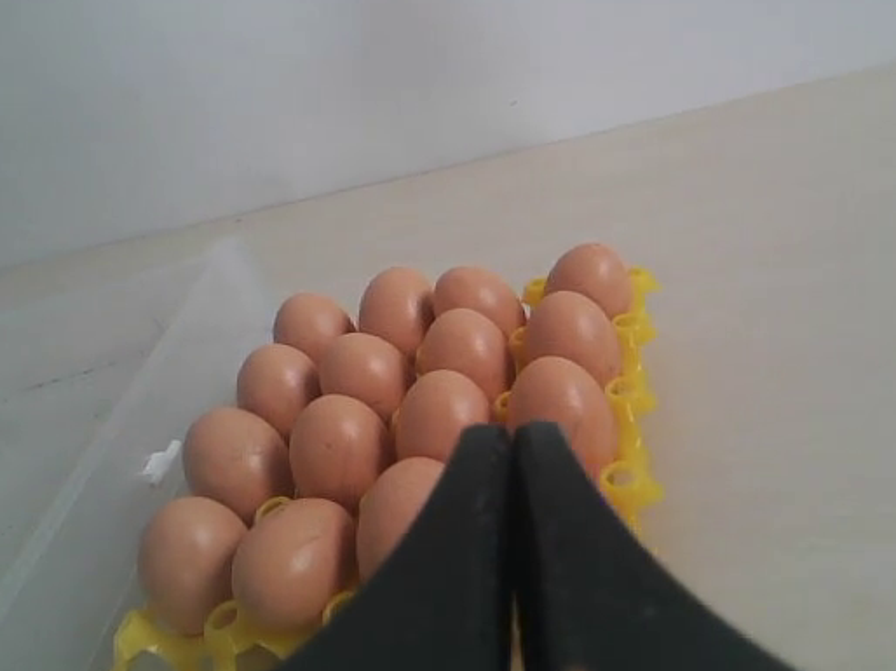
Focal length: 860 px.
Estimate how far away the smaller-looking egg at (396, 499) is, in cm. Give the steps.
Physical size ≈ 4.0 cm
Endpoints: (358, 550), (427, 458)
Size in pixels = √((427 - 358)² + (550 - 458)²) = 115 px
Distance from the camera = focal length · physical size / size in pixels = 860 · 4.0 / 115 = 29.9 cm
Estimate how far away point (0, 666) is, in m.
0.31
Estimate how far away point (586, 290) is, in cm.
39.9
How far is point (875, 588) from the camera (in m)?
0.30
